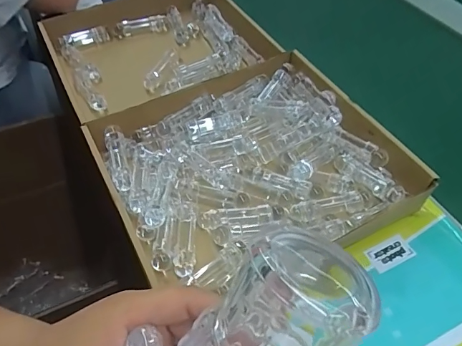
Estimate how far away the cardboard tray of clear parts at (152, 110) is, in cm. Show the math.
Edges: (144, 272), (433, 170)
Real size ~ 36.4 cm
Apparent size = sqrt((433 - 144)**2 + (272 - 170)**2) = 306 px
Focal length ~ 400 px
Depth = focal length * real size / apparent size = 400 * 36.4 / 306 = 47.6 cm
